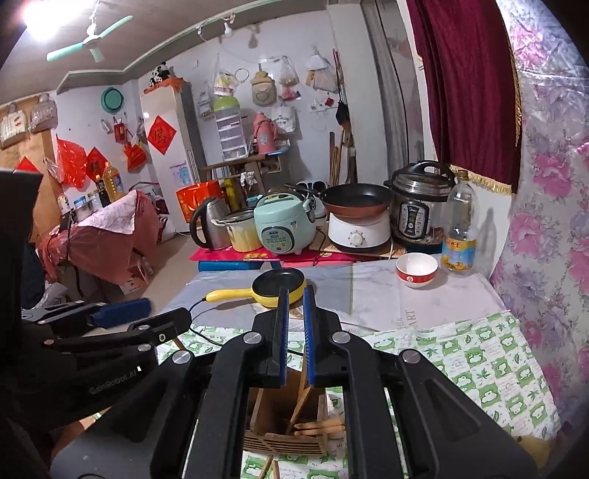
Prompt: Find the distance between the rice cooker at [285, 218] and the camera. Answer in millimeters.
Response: I'd say 745 millimeters.

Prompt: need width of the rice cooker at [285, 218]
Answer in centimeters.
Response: roughly 20.8 centimeters

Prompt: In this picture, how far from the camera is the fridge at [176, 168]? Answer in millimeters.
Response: Somewhere near 2088 millimeters.

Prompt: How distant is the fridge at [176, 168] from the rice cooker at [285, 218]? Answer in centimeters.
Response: Straight line: 192.5 centimeters.

